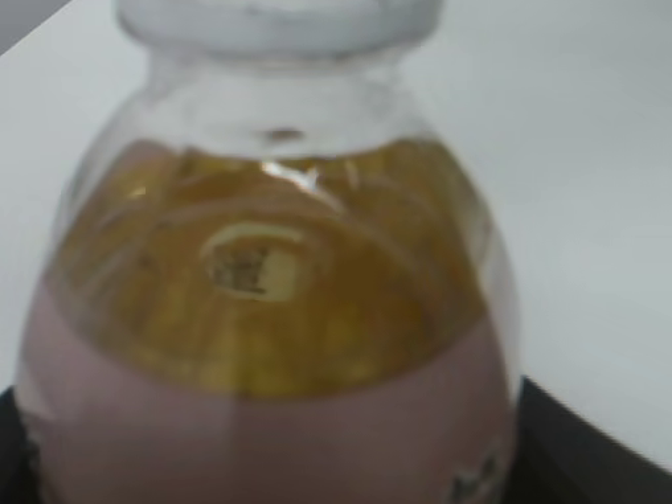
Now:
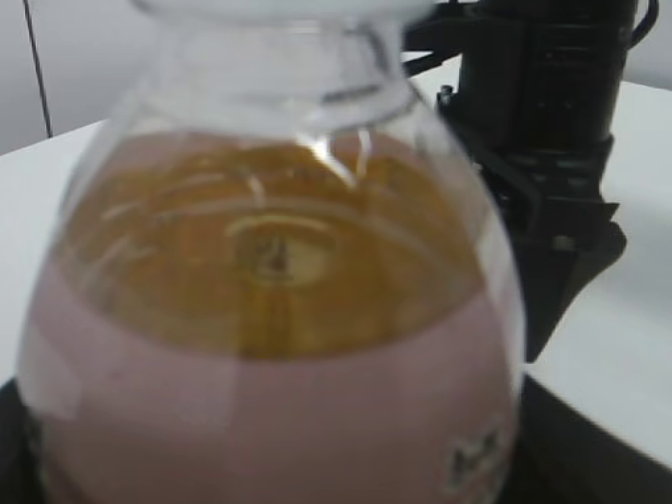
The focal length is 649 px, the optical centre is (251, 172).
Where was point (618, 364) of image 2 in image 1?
[536, 144]
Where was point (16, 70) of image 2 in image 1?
out of view
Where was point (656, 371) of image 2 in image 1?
[570, 140]
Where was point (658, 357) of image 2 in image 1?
[571, 127]
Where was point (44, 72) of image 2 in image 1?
out of view
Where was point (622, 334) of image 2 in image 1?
[538, 114]
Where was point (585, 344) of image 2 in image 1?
[506, 134]
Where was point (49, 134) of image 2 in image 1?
out of view
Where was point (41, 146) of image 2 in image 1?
out of view
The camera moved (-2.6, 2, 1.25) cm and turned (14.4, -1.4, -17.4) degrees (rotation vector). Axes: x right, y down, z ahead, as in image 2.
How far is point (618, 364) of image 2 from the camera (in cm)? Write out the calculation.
In image 1: (536, 144)
Lens distortion: small
Without the rotation = (536, 144) rotated by (-14.4, 1.4, 17.4) degrees = (536, 402)
Shift in x = 536 - 618 = -82 px
Pixels from centre = 536 - 251 = 285 px
Depth = (focal length · move right - pixels from centre · move ahead) / shift = (649 · (-2.6) - 285 · 1.25) / (-82) = (-1687.4 - 356.25) / (-82) = -2043.65 / (-82) = 24.9 cm
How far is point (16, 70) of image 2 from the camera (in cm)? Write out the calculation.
In image 1: out of view, so can't triangulate
Estimated depth ≈ 51.6 cm
